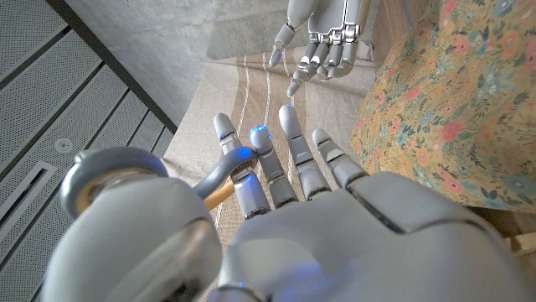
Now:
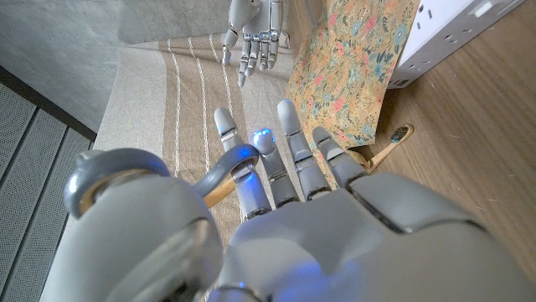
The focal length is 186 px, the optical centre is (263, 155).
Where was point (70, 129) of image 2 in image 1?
[166, 128]
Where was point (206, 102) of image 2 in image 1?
[268, 115]
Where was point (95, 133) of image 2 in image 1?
hidden
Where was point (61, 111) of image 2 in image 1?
[162, 114]
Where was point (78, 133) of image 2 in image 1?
[170, 132]
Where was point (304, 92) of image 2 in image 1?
[387, 110]
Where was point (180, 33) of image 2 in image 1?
[256, 49]
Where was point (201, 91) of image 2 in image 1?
[265, 104]
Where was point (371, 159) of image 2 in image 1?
[515, 237]
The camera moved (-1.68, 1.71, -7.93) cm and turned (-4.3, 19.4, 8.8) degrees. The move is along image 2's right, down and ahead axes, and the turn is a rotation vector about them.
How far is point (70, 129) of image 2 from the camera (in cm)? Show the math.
In image 1: (166, 128)
Lens distortion: small
With the camera's turn undone = (166, 128) rotated by (4.3, -19.4, -8.8) degrees = (56, 129)
Parallax in x = 56 - 70 = -14 px
Pixels from centre = 56 - 263 = -207 px
Depth = (focal length * move right - pixels from centre * move ahead) / parallax = (186 * (-1.68) - (-207) * (-7.93)) / (-14) = (-312.48 - 1641.51) / (-14) = -1953.99 / (-14) = 139.6 cm
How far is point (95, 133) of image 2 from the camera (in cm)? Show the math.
In image 1: hidden, so can't triangulate
Depth ~ 156.9 cm
